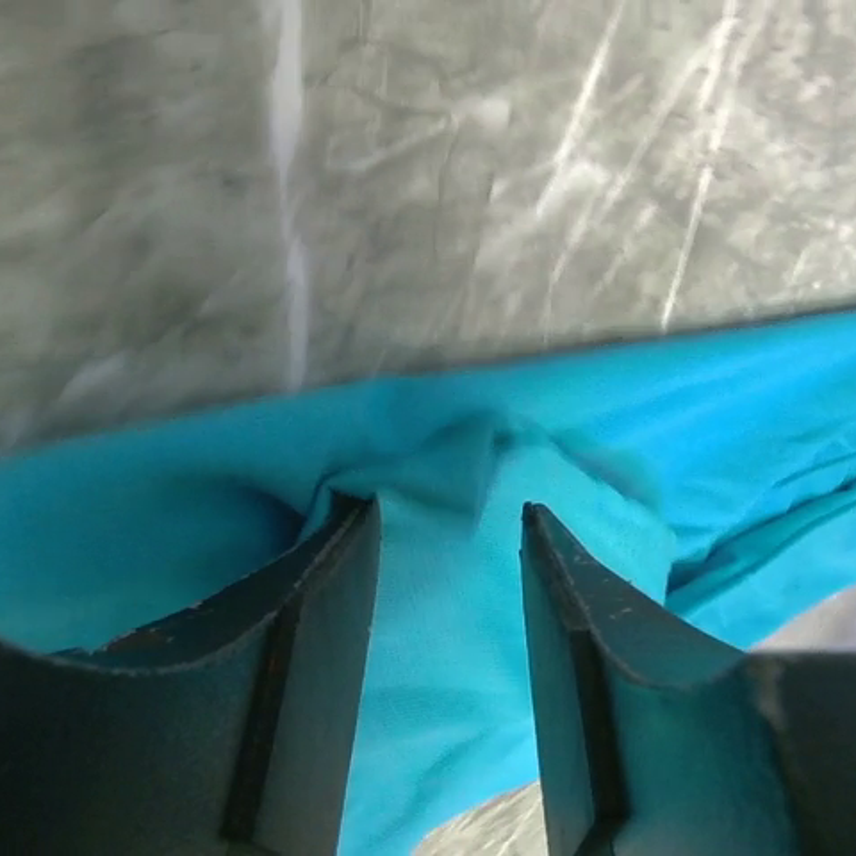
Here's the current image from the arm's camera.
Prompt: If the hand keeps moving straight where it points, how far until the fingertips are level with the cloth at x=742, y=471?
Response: 8.0 centimetres

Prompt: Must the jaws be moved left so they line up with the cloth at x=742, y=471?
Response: no

